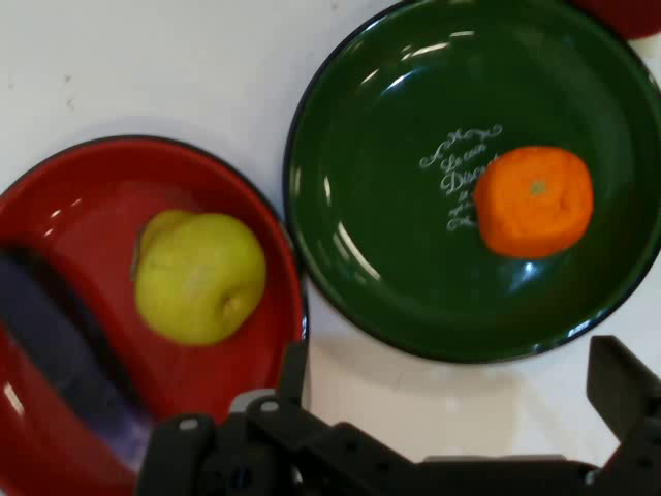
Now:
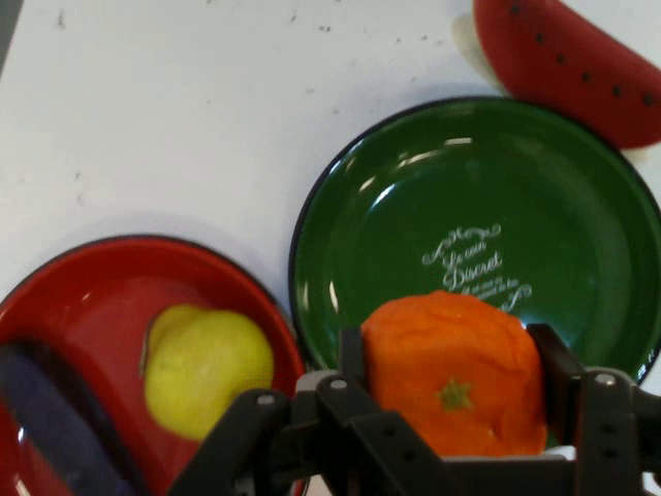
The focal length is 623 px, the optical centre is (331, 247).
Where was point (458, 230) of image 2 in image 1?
[457, 132]
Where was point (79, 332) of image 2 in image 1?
[68, 238]
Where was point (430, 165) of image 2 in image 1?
[431, 61]
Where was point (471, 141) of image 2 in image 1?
[474, 34]
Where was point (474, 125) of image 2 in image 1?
[478, 16]
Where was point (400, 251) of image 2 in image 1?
[397, 154]
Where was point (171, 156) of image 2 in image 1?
[159, 56]
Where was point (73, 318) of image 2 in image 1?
[63, 225]
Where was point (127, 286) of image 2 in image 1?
[116, 192]
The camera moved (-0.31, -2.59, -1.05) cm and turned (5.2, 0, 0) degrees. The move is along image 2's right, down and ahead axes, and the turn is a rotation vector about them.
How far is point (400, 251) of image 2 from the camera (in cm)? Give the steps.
In image 1: (397, 154)
Lens distortion: small
Corrected for the turn = (397, 154) rotated by (-5.2, 0, 0) degrees = (396, 211)
Shift in y = 211 - 251 = -40 px
Pixels from centre = 211 - 247 = -36 px
Depth = (focal length · move down - pixels from centre · move ahead) / shift = (623 · (-2.59) - (-36) · (-1.05)) / (-40) = (-1613.57 - 37.8) / (-40) = -1651.37 / (-40) = 41.3 cm
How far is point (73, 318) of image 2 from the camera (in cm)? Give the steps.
In image 1: (63, 225)
Lens distortion: small
Corrected for the turn = (63, 225) rotated by (-5.2, 0, 0) degrees = (63, 282)
Shift in y = 282 - 318 = -36 px
Pixels from centre = 282 - 247 = 35 px
Depth = (focal length · move down - pixels from centre · move ahead) / shift = (623 · (-2.59) - 35 · (-1.05)) / (-36) = (-1613.57 - (-36.75)) / (-36) = -1576.82 / (-36) = 43.8 cm
